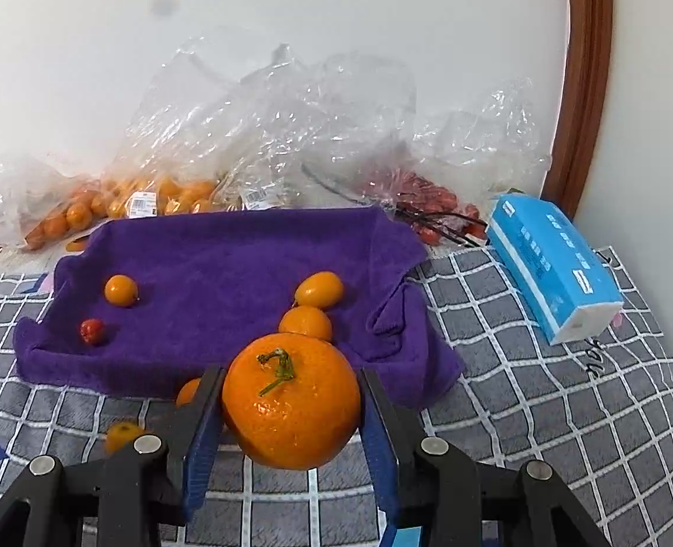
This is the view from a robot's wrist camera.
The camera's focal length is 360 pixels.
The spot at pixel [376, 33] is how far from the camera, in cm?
approx. 40.7 cm

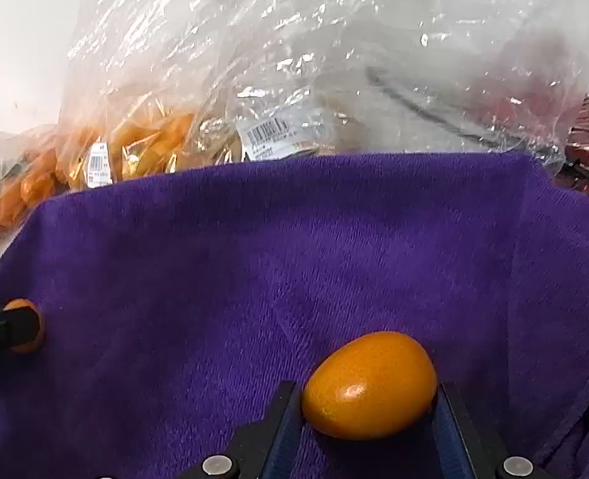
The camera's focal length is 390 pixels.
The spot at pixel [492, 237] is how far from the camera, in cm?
approx. 15.4 cm

